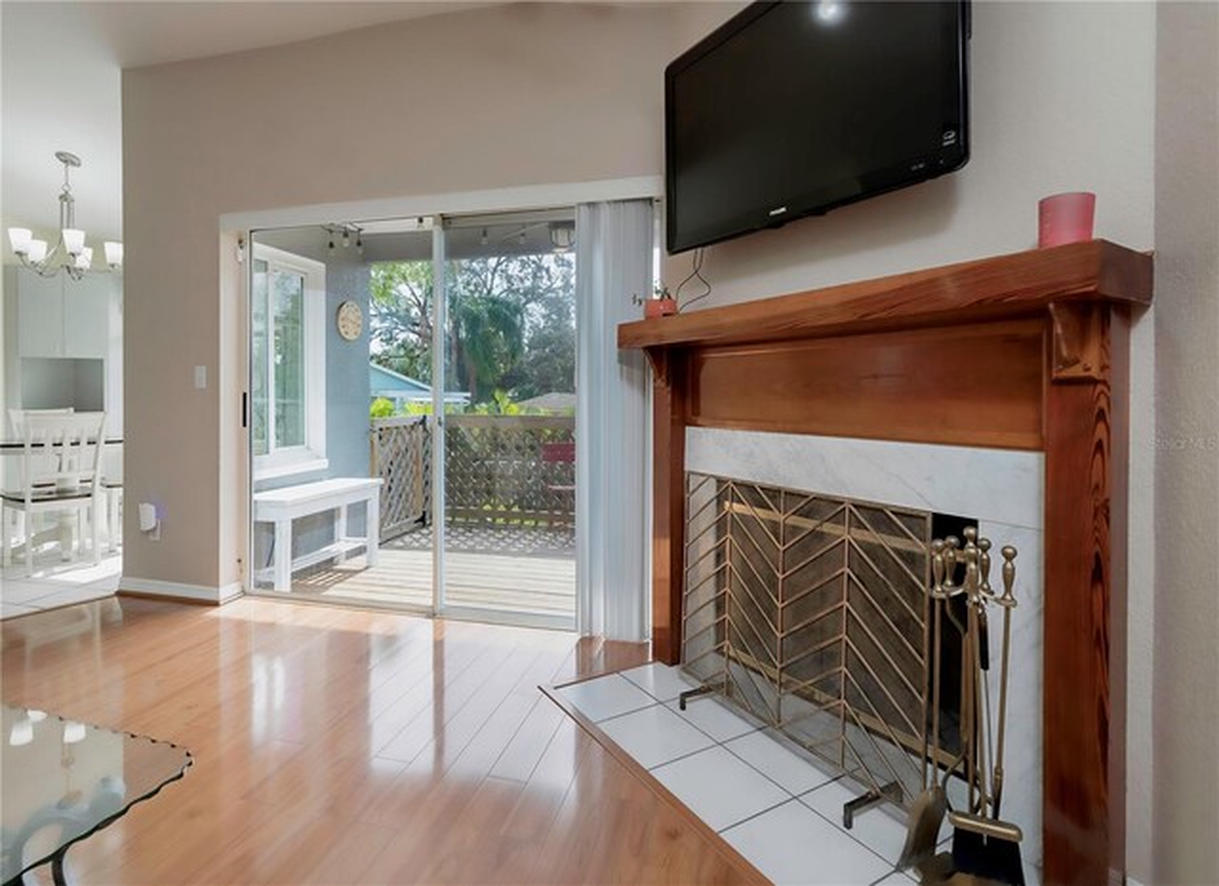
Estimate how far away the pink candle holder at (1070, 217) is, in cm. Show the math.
Endpoints: (1037, 220), (1094, 220)
Actual span ~ 10.6 cm
Span in pixels = 1094 - 1037 = 57 px
Focal length ~ 650 px
Distance from the camera = focal length * actual span / span in pixels = 650 * 10.6 / 57 = 120.9 cm
